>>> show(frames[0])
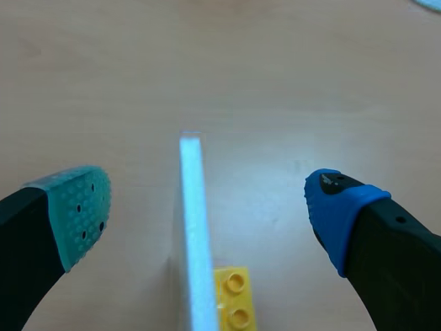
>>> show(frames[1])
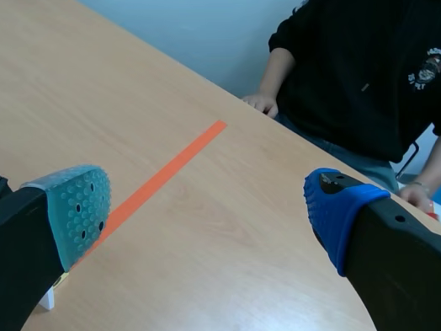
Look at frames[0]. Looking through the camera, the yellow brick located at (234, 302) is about 16.5 centimeters away.
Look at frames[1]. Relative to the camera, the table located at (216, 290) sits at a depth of 38.1 centimeters.
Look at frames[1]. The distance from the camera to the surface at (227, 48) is 106.5 centimeters.
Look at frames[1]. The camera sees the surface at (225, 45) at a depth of 105.9 centimeters.
